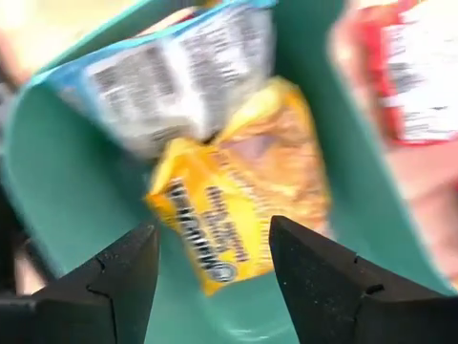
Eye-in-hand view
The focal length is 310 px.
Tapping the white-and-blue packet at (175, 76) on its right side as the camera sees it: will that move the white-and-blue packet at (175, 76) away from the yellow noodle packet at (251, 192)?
yes
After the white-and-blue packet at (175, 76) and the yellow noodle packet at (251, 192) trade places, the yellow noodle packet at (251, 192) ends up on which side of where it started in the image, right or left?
left
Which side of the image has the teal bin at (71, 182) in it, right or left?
left
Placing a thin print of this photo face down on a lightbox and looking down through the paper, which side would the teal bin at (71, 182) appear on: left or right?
right
